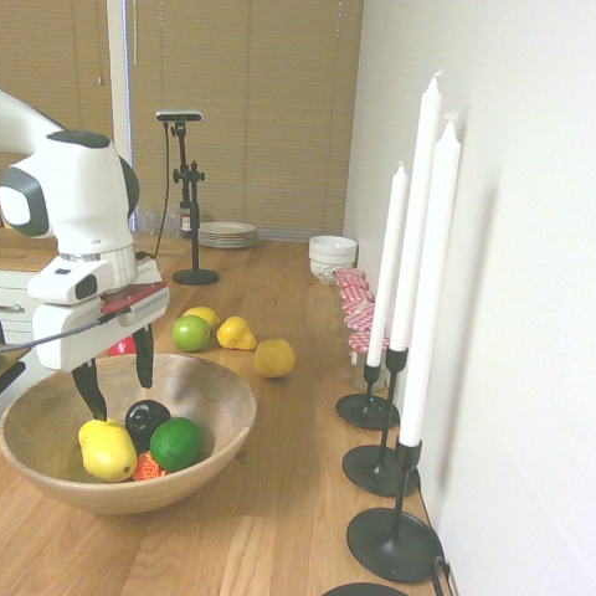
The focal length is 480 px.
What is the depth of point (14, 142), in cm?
70.1
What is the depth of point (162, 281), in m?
0.68
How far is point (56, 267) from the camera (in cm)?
55.7
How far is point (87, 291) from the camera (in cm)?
53.8
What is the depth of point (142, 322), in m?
0.65
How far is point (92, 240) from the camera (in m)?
0.54
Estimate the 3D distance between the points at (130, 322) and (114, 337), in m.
0.03
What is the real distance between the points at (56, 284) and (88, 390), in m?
0.15
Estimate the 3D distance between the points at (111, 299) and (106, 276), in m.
0.04
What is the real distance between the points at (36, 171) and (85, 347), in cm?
20.5
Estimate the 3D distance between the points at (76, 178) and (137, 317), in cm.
19.9
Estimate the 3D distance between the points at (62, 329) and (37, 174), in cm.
17.8
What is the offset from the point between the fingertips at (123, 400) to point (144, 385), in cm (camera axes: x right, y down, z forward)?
2.1, -1.5, 3.1
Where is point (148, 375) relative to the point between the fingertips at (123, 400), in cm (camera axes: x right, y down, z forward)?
2.8, -3.0, 2.4
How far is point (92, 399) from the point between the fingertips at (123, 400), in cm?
6.4
